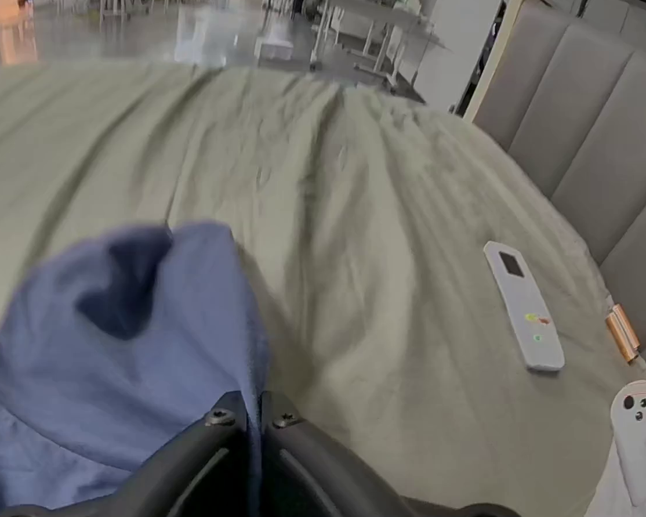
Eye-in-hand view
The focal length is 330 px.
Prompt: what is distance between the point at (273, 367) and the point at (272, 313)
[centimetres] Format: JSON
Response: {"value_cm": 3.8}

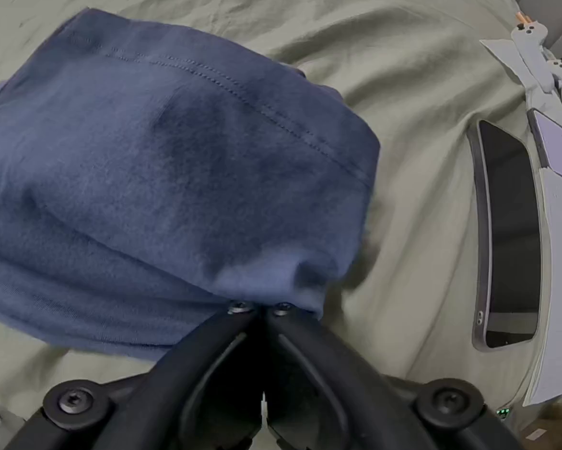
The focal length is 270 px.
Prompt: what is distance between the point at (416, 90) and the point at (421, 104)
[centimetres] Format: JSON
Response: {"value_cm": 1.3}

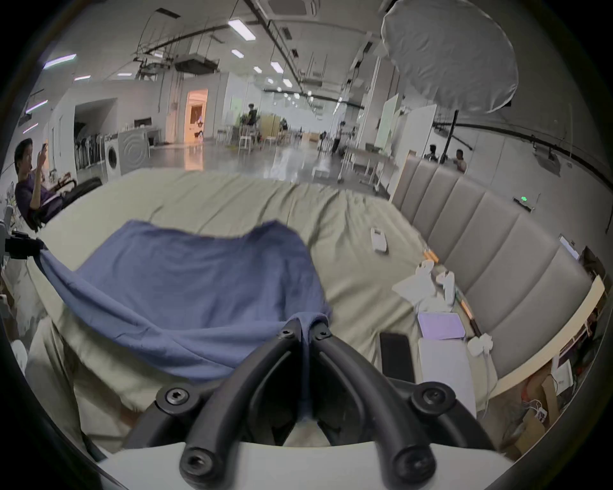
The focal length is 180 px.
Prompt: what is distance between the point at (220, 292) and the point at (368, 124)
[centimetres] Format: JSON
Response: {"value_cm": 607.0}

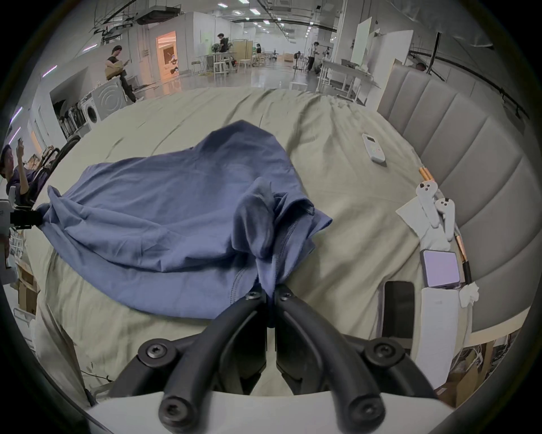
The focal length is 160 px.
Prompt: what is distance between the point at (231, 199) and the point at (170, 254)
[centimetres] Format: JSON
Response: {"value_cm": 11.8}

